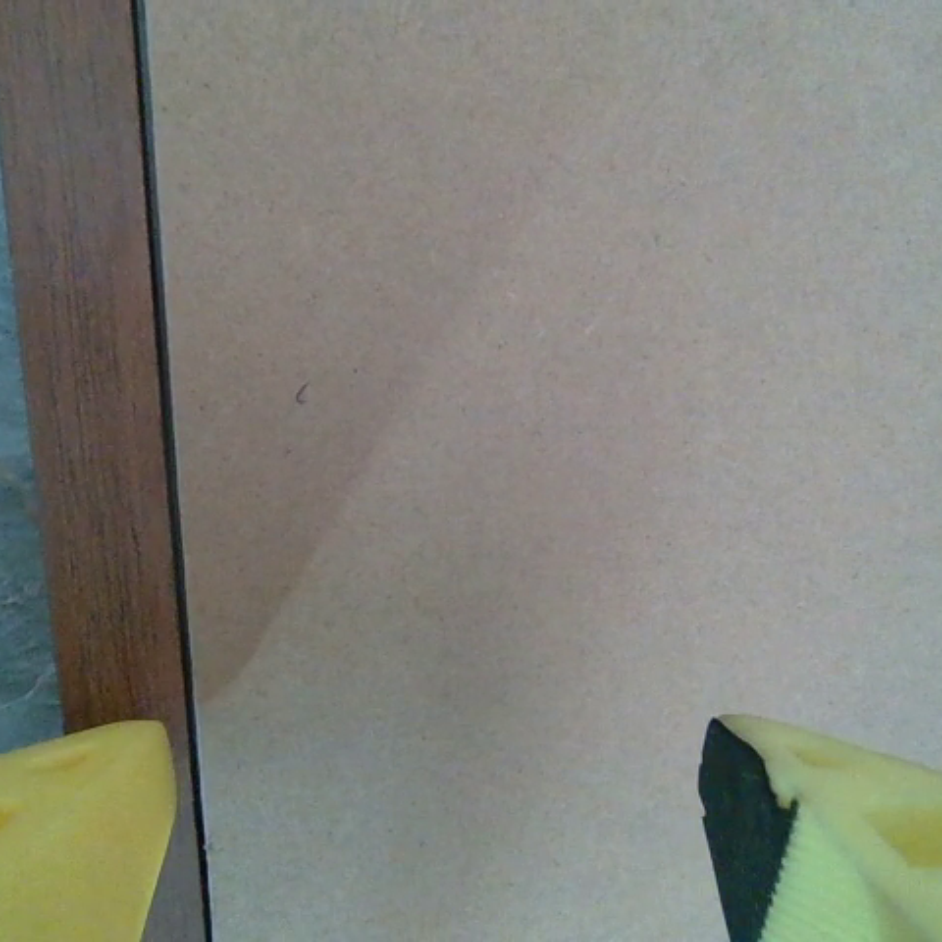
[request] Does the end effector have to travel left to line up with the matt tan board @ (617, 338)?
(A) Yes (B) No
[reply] (B) No
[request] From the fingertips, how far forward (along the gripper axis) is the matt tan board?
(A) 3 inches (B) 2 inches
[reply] (B) 2 inches
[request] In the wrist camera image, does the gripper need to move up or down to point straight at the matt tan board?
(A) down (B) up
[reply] (B) up
